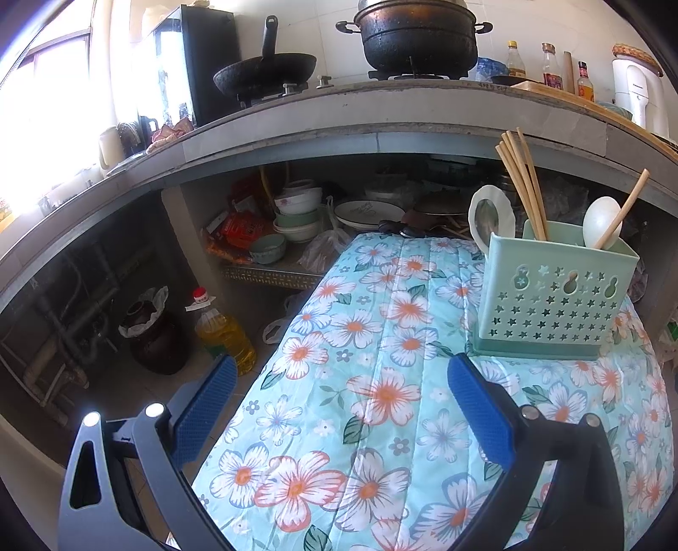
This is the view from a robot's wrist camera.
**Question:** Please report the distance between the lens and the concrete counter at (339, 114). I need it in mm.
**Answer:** 324 millimetres or so.

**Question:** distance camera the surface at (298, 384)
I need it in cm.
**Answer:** I'd say 25.2 centimetres.

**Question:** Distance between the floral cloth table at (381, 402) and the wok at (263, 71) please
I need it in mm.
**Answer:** 707 millimetres or so.

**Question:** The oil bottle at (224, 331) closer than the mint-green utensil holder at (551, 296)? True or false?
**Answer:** false

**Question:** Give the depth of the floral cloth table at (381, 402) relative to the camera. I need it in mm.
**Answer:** That's 229 millimetres.

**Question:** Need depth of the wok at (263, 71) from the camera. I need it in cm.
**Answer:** I'd say 45.5 centimetres.

